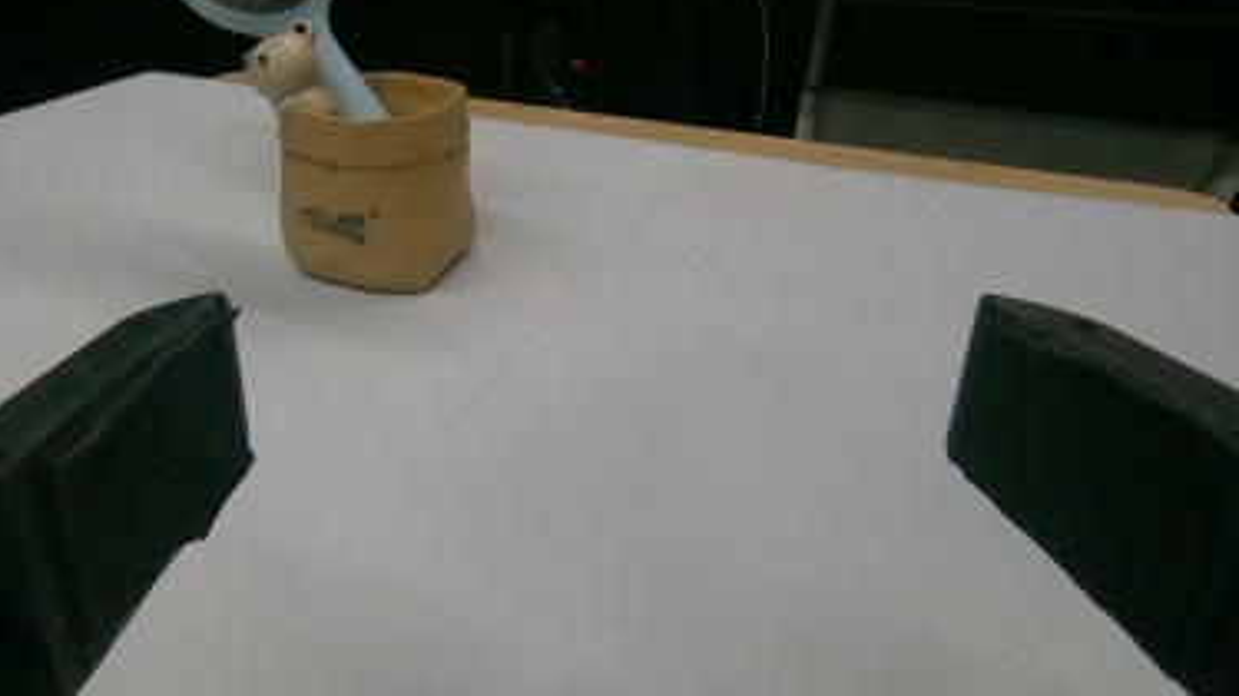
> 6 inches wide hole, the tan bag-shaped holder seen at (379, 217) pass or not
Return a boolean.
True
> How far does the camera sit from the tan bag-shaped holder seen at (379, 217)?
28.6 centimetres.
